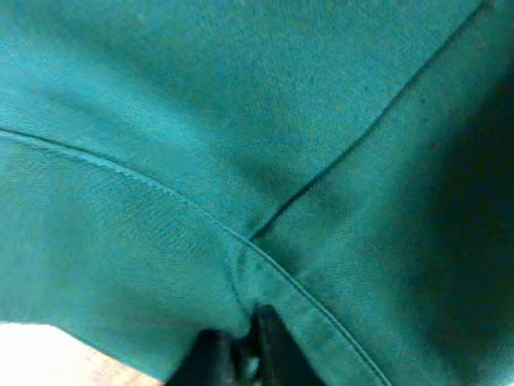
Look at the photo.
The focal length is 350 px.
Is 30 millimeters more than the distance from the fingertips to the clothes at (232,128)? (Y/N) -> N
